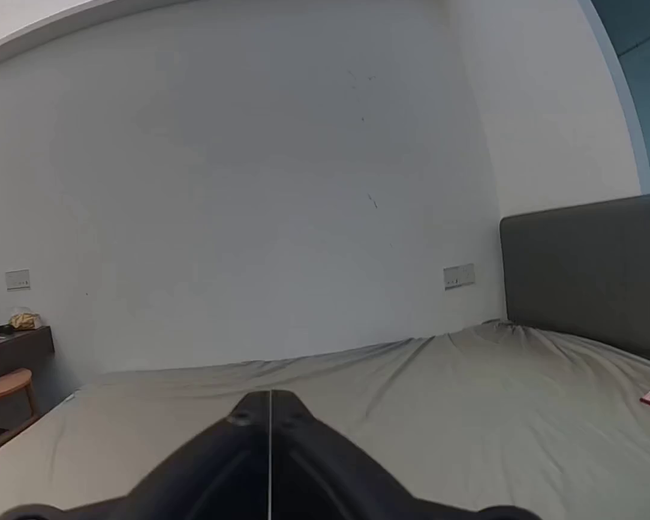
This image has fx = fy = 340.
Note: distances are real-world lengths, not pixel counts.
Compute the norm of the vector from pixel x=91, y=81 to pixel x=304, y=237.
Just about 1.34 meters.

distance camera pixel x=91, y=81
1.27 meters.

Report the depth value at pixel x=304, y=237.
1.46 meters.

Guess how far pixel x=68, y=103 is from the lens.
Pixel x=68, y=103 sits about 1.26 meters away.

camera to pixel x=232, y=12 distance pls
Roughly 1.38 meters from the viewpoint.

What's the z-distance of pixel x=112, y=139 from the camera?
Depth: 1.31 meters.

